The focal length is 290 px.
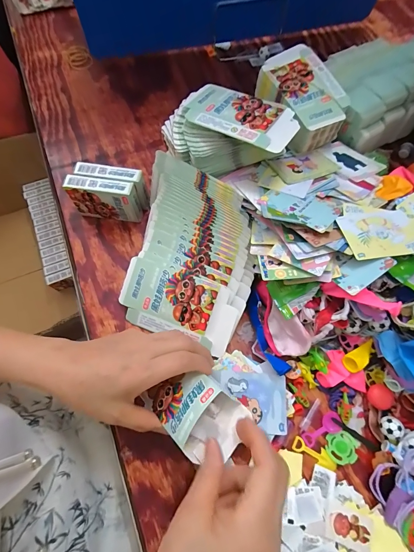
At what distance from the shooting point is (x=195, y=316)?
35.4cm

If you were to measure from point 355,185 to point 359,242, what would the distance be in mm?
107

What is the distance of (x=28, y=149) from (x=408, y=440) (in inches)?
33.83

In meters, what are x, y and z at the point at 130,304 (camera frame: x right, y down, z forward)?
(-0.097, 0.037, 0.370)

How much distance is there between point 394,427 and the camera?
0.990 feet

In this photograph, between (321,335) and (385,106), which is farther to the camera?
(385,106)

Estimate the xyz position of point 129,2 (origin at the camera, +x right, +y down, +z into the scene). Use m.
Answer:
(-0.128, -0.452, 0.482)

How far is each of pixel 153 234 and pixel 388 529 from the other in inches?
15.52

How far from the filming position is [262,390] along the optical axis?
332 mm

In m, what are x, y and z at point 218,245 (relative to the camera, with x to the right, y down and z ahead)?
(0.014, -0.037, 0.357)

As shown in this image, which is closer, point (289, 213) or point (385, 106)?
point (289, 213)

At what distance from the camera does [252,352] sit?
14.13 inches

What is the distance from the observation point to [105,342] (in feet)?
0.964

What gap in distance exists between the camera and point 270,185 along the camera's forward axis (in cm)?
37.1

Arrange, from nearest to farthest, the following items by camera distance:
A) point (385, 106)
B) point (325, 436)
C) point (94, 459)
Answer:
point (325, 436) < point (94, 459) < point (385, 106)

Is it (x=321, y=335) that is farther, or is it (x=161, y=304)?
(x=161, y=304)

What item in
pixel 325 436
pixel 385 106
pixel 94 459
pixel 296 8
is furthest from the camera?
pixel 296 8

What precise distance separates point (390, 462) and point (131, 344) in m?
0.293

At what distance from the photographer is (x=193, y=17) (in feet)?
1.940

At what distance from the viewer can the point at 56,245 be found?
0.677 m

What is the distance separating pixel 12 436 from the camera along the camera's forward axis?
10.30 inches

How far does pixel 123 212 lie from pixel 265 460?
34.4 cm

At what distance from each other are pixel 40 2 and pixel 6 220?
50.8 cm
